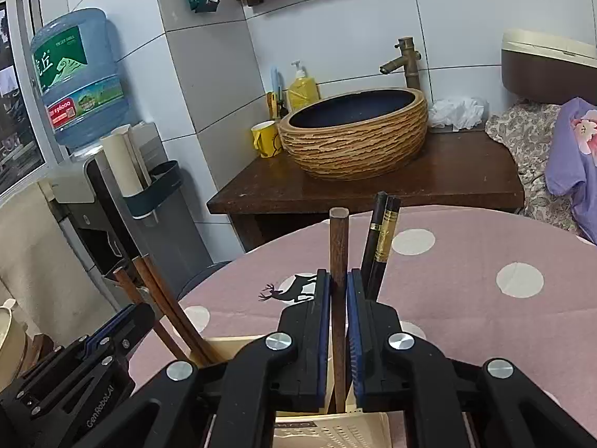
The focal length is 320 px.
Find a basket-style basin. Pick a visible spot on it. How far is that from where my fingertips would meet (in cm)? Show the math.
Where the fingertips would meet: pixel (340, 286), depth ≈ 12.9 cm
Basket-style basin: pixel (358, 134), depth ≈ 65.6 cm
Ahead = object depth - fingertip depth = 65.6 - 12.9 = 52.7 cm
Right of the fingertips ≈ 4.1 cm
Down from the fingertips ≈ -16.6 cm
Distance = sqrt(ahead^2 + right^2 + down^2) = sqrt(52.7^2 + 4.1^2 + (-16.6)^2) = 55.4 cm
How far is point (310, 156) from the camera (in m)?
0.725
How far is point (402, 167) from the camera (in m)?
0.757
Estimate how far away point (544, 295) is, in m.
0.345
